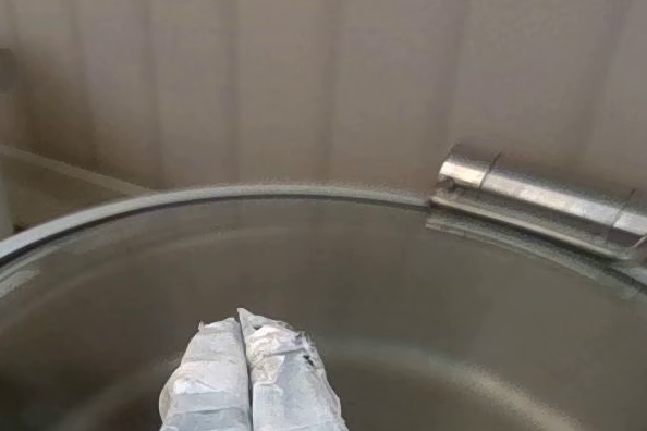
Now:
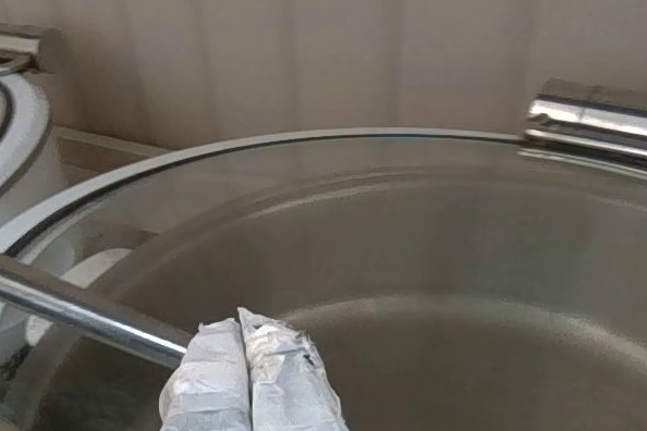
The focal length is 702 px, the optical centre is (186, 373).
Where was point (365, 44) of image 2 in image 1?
[301, 93]
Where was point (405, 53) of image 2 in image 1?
[337, 105]
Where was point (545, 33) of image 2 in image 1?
[462, 99]
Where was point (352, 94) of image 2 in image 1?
[287, 139]
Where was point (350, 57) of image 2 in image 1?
[286, 104]
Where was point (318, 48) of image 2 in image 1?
[258, 93]
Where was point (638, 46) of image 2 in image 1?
[543, 119]
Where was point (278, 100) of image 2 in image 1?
[218, 138]
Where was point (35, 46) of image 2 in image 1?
out of view
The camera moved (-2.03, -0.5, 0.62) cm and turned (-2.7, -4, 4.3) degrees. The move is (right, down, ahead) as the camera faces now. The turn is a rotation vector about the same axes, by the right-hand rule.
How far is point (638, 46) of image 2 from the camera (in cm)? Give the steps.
Match in image 1: (543, 119)
Lens distortion: too large to triangulate
Depth by eye ≈ 34.0 cm
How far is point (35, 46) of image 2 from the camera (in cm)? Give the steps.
Match in image 1: out of view, so can't triangulate
Depth by eye ≈ 51.4 cm
